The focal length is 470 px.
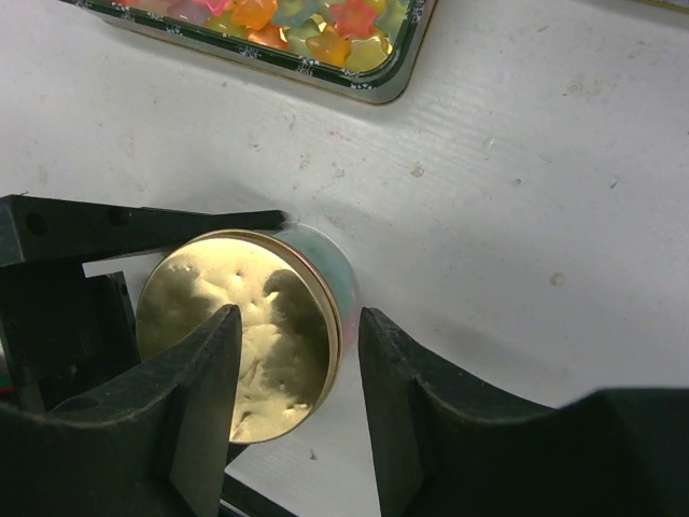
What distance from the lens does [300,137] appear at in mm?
226

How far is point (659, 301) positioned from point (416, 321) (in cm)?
10.3

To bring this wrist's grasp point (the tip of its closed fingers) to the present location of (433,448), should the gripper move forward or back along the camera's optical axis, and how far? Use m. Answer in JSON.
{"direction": "back", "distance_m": 0.085}

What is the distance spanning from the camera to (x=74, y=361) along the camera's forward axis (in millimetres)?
163

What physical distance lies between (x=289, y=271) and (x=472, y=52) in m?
0.129

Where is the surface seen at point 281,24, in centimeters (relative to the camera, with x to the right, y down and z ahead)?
(-2.9, -10.5, 20.8)

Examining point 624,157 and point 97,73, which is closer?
point 624,157

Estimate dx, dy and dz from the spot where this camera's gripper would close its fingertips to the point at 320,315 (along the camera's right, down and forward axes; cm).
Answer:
(0.6, 0.2, 1.7)

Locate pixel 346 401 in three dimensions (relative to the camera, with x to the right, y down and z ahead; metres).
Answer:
(0.000, 0.073, 0.240)

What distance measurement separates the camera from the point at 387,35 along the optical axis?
203 mm

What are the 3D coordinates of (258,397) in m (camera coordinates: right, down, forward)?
(-0.033, 0.053, 0.174)

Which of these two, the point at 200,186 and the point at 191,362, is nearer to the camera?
the point at 191,362

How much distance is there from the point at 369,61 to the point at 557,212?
10.5 cm

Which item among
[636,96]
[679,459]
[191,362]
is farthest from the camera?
[636,96]

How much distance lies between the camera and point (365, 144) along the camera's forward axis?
0.726ft

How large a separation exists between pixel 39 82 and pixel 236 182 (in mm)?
132

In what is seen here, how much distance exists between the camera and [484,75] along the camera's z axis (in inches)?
8.21

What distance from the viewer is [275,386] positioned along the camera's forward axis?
0.566ft

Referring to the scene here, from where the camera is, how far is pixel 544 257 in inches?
8.43

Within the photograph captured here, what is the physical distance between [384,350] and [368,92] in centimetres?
12.3

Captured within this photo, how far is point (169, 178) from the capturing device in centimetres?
24.1

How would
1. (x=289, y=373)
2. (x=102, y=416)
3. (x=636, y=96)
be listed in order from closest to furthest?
1. (x=102, y=416)
2. (x=289, y=373)
3. (x=636, y=96)

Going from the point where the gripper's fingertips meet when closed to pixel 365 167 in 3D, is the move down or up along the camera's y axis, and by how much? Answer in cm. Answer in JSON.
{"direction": "up", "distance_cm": 6.1}

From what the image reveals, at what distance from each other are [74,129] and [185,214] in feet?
0.370

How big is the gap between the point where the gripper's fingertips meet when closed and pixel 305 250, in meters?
0.044

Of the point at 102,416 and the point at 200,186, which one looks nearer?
the point at 102,416

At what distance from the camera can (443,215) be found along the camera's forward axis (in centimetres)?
22.0
